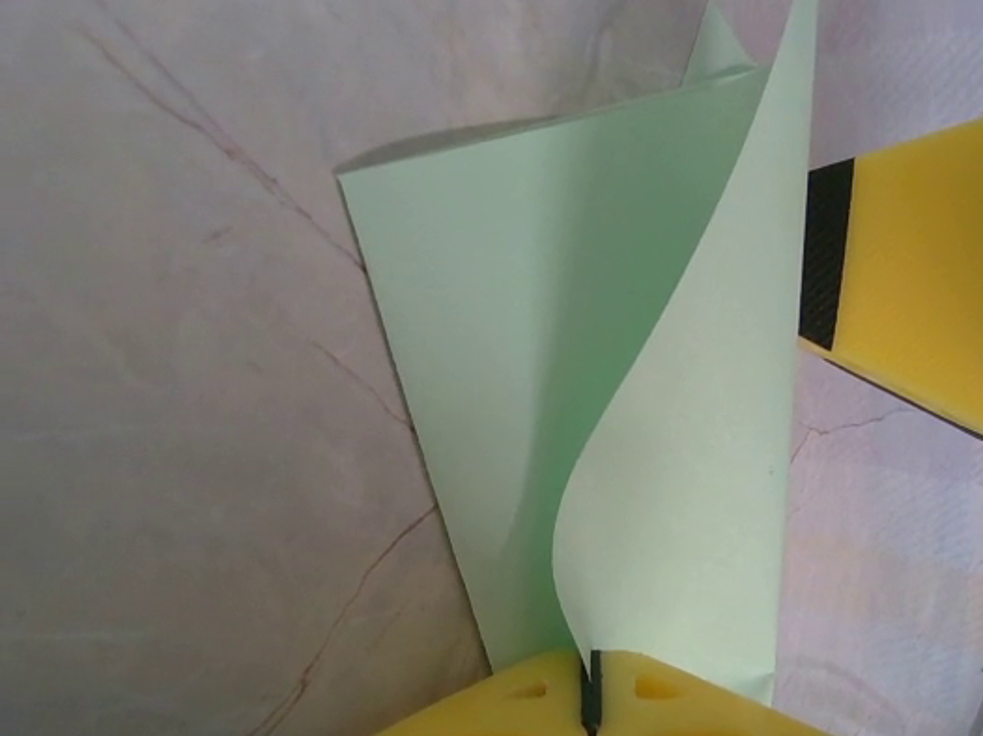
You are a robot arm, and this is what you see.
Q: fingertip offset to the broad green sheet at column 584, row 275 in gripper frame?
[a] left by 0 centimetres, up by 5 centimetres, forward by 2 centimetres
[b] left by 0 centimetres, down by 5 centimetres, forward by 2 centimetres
[a]

